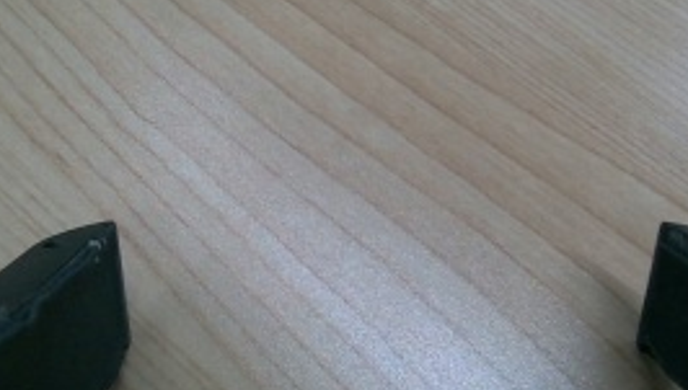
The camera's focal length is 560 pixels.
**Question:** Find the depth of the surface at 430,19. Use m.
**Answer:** About 0.136 m

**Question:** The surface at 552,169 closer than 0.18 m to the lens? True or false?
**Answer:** True

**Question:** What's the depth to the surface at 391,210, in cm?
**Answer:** About 11.1 cm

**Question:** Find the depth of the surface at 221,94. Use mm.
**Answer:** About 124 mm

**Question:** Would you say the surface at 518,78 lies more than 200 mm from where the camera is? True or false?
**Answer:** False

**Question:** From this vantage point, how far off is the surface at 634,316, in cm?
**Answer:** About 10.1 cm

